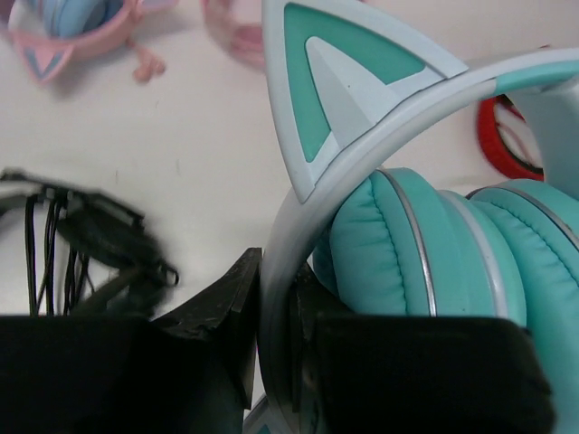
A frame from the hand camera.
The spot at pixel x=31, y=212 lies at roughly 31 centimetres from the camera.
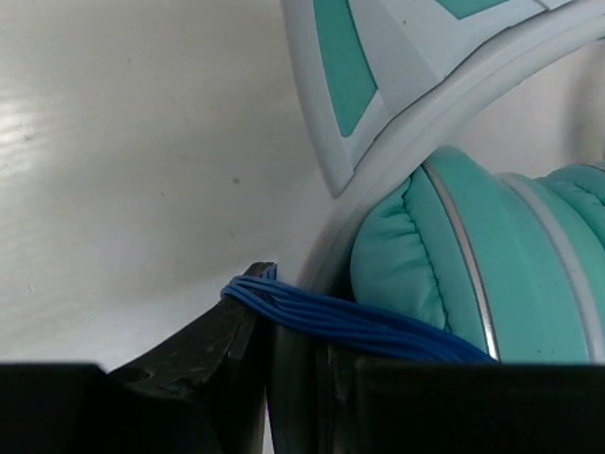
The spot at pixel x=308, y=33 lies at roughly 9 centimetres from the camera.
